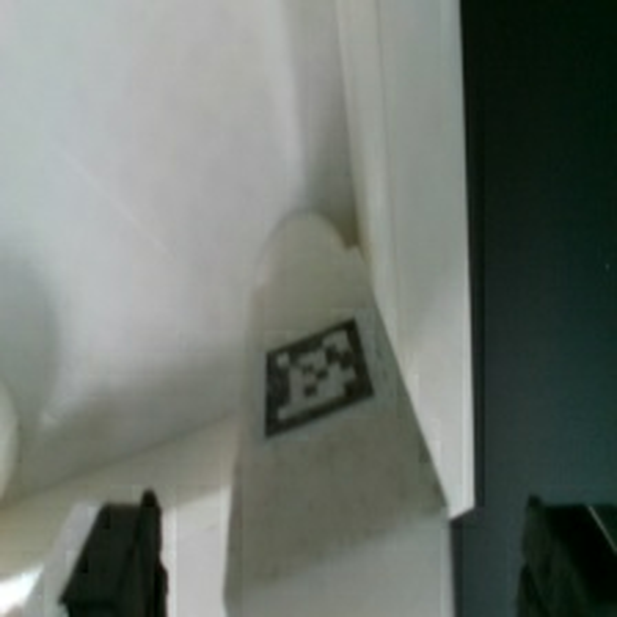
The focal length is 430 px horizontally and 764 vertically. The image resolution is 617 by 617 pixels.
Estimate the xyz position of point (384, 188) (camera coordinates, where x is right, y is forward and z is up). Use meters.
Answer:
(0.019, 0.117, 0.018)

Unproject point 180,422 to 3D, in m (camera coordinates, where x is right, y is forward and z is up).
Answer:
(-0.047, 0.156, -0.024)

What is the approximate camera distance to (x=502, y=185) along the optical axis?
6.03 inches

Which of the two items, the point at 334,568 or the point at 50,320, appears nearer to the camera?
the point at 334,568

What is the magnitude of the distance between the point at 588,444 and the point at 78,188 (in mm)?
199

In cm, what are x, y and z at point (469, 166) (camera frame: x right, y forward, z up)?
(5.4, 15.0, 2.7)

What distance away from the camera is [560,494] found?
7.23 inches

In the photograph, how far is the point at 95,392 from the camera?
0.150 m

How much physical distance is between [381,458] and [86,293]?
4.47 inches

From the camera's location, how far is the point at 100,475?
0.504ft

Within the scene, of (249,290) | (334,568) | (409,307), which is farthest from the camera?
(249,290)

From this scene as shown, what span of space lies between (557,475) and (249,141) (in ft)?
0.481

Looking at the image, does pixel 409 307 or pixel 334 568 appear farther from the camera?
pixel 409 307

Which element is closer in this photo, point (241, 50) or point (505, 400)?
point (241, 50)

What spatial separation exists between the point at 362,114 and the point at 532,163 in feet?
0.248

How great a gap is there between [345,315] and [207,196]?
6.2cm

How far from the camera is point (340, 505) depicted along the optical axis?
0.212ft

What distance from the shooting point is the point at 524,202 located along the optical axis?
155 millimetres

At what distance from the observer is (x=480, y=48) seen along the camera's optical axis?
143 millimetres

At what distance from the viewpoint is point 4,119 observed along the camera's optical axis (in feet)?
0.423

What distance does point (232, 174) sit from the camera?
0.140m

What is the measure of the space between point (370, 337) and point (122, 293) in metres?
0.092

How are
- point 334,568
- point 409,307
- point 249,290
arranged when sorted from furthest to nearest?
point 249,290 → point 409,307 → point 334,568
